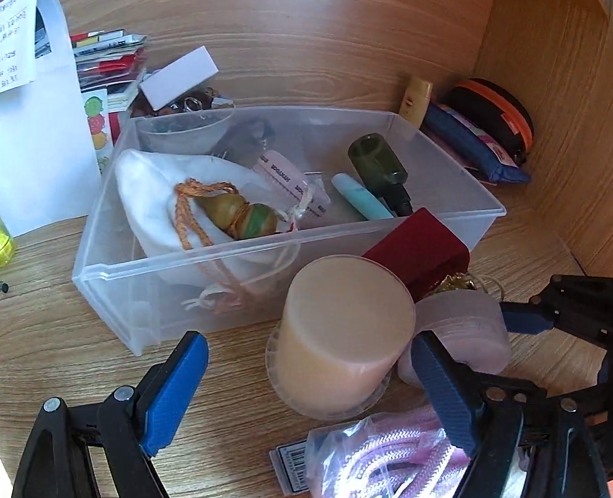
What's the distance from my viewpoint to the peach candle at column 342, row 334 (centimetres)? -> 10.0 centimetres
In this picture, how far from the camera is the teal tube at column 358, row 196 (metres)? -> 0.248 metres
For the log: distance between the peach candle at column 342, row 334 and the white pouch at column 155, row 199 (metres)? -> 0.092 metres
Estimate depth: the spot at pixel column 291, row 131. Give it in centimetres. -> 24.5 centimetres
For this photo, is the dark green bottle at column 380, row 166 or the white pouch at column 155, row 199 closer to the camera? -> The white pouch
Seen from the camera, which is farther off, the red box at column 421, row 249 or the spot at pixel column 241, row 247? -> The red box at column 421, row 249
